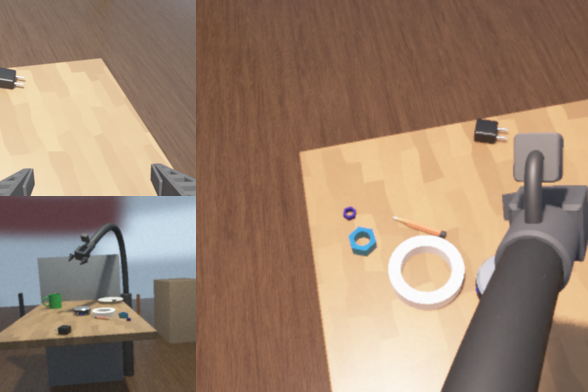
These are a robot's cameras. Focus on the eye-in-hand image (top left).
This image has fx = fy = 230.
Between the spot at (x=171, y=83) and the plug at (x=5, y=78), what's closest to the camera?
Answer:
plug at (x=5, y=78)
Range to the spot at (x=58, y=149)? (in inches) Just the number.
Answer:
16.2
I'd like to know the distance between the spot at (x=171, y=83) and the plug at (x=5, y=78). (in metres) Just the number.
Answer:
1.545
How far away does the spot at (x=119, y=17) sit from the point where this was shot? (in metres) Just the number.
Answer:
2.210
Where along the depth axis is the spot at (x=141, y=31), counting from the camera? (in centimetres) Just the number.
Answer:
216.5
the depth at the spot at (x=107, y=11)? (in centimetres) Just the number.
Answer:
220.6
